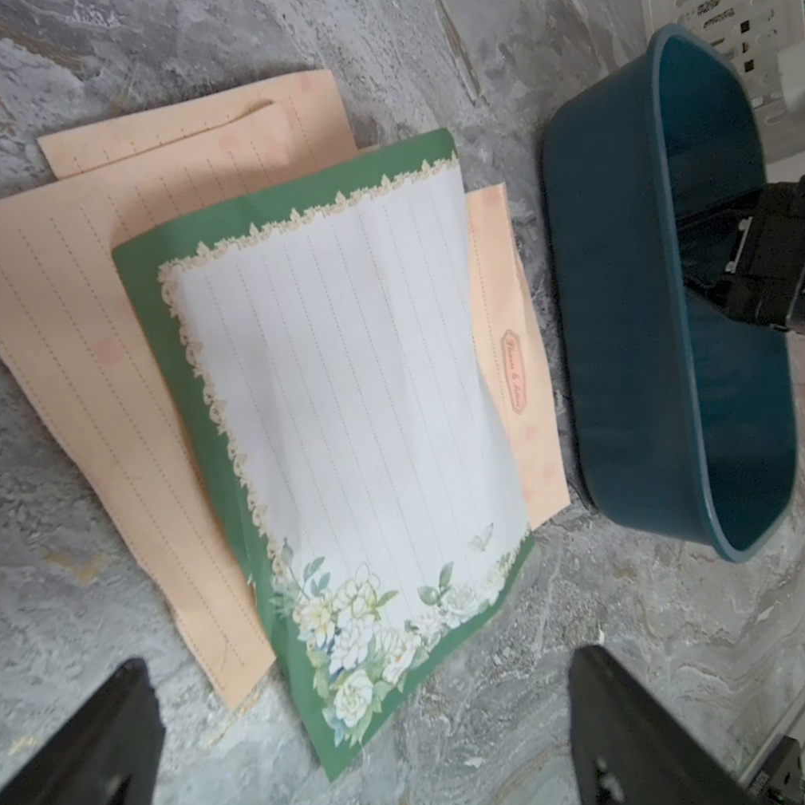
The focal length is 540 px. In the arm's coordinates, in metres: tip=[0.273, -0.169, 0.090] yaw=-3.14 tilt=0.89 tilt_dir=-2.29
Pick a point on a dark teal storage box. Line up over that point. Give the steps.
Dark teal storage box: pixel (652, 145)
Spot straight below the gripper: (206, 595)
Gap right in the picture ≈ 0.164 m
Gap up in the picture ≈ 0.158 m
Picture right, in the arm's axes = (cos(yaw), sin(yaw)) = (cos(-3.14), sin(-3.14)) = (-1.000, -0.002)
Picture up, in the arm's axes = (-sin(yaw), cos(yaw)) = (0.002, -1.000)
Move = gap right × picture right + gap up × picture up = 0.164 × (-1.000, -0.002) + 0.158 × (0.002, -1.000) = (-0.164, -0.158) m
New position = tip + move = (0.273, -0.169) + (-0.164, -0.158) = (0.109, -0.327) m
Distance to move = √((-0.164)² + (-0.158)²) = 0.228 m
Lined up before moving (within 0.02 m)? 0.228 ≥ 0.02, so no
